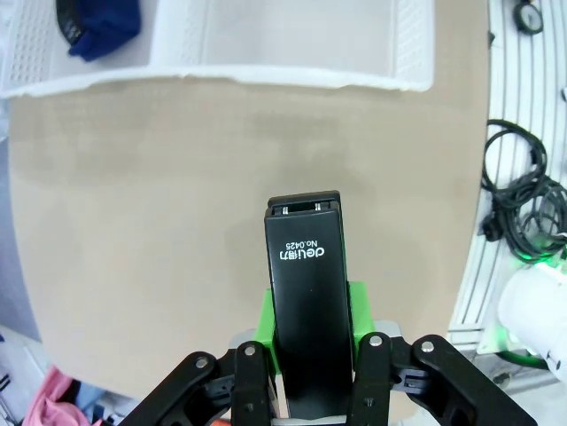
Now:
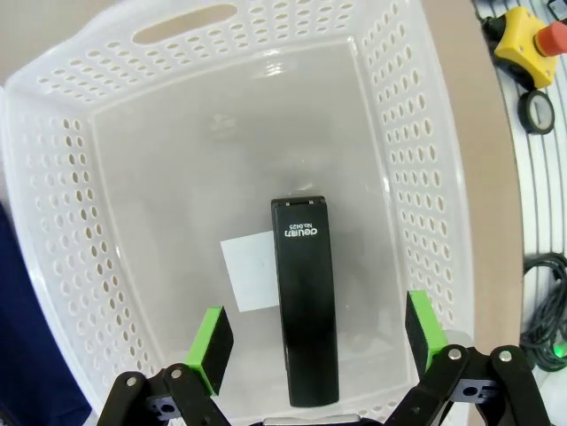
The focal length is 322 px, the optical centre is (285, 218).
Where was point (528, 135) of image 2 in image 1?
[518, 31]
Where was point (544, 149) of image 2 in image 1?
[532, 48]
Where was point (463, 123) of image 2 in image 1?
out of view
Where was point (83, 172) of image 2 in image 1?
out of view
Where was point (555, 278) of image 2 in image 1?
[532, 161]
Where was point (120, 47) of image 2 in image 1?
out of view
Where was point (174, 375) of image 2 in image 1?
on the gripper
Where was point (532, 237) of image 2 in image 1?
[514, 107]
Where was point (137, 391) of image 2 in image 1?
on the gripper
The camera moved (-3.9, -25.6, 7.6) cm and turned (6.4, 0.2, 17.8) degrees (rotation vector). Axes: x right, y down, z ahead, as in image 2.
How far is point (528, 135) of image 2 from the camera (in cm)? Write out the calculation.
In image 1: (518, 31)
Lens distortion: too large to triangulate
Depth ≈ 32.1 cm
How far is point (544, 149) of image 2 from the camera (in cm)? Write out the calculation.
In image 1: (532, 48)
Lens distortion: too large to triangulate
Depth ≈ 32.4 cm
